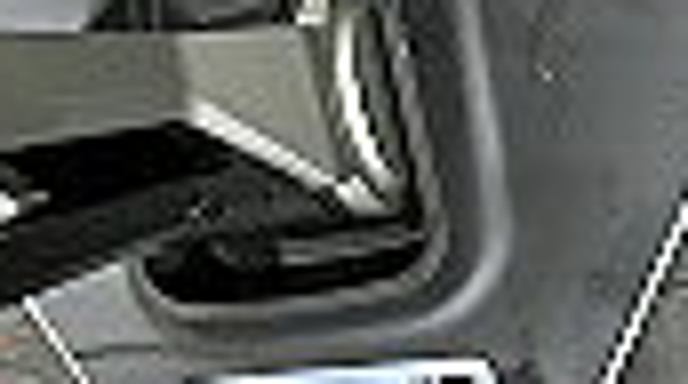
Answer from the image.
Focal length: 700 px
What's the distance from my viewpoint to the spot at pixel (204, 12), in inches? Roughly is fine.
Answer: I'd say 20in.
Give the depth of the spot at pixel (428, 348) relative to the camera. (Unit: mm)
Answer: Roughly 419mm from the viewpoint.
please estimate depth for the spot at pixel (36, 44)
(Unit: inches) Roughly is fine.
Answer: 10in or so.
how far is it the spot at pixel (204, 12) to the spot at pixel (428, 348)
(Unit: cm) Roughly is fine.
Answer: Looks like 27cm.
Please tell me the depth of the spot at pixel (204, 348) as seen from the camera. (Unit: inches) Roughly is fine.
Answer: Roughly 19in from the viewpoint.
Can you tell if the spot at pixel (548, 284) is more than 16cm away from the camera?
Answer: Yes
